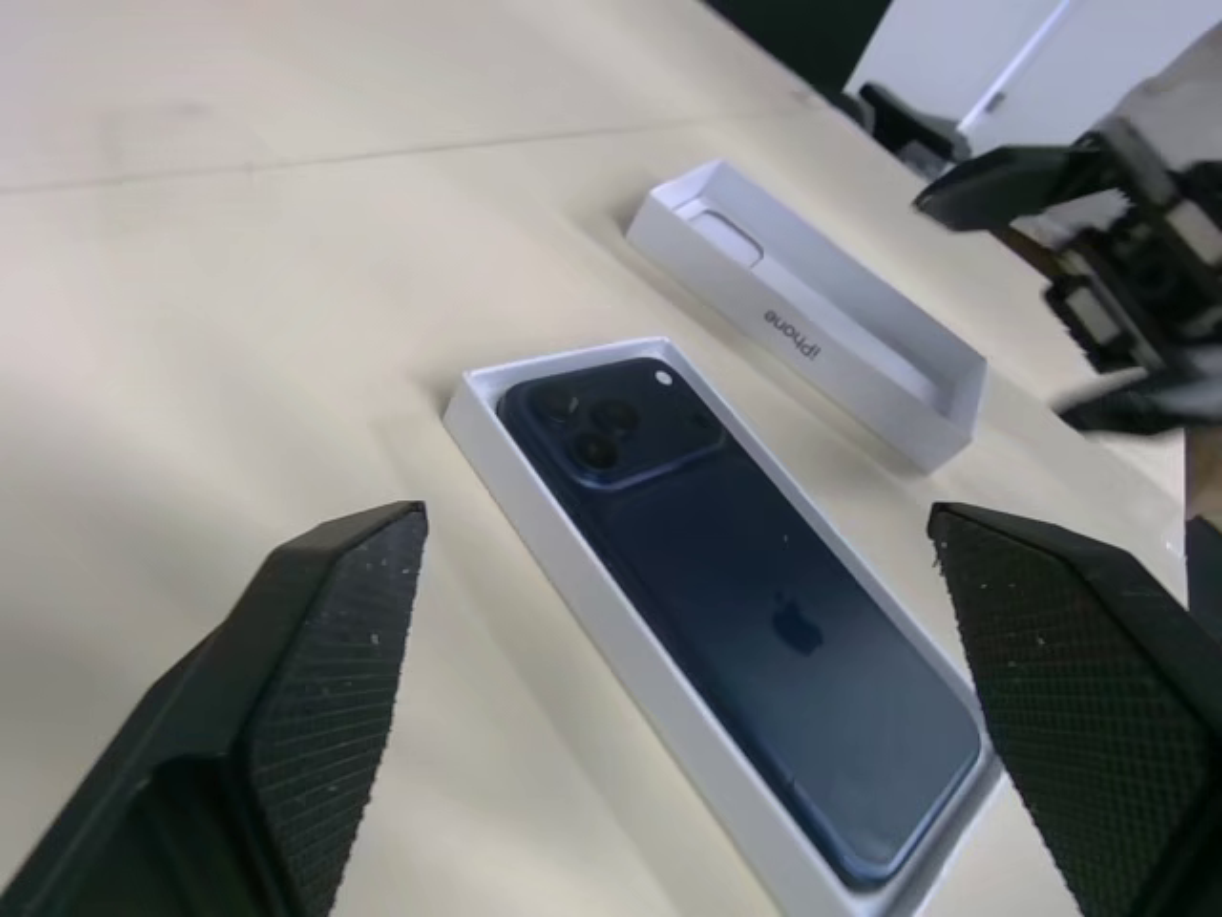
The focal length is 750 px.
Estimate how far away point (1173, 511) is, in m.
0.442
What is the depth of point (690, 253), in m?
0.326
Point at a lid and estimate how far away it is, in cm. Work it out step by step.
Position in the image: (841, 365)
Edge pixels: (657, 185), (973, 429)
Span in pixels = sqrt((973 - 657)**2 + (429 - 185)**2) = 399 px
Real span ~ 18.0 cm
Depth = focal length * real span / span in pixels = 750 * 18.0 / 399 = 33.8 cm
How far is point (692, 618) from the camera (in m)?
0.196
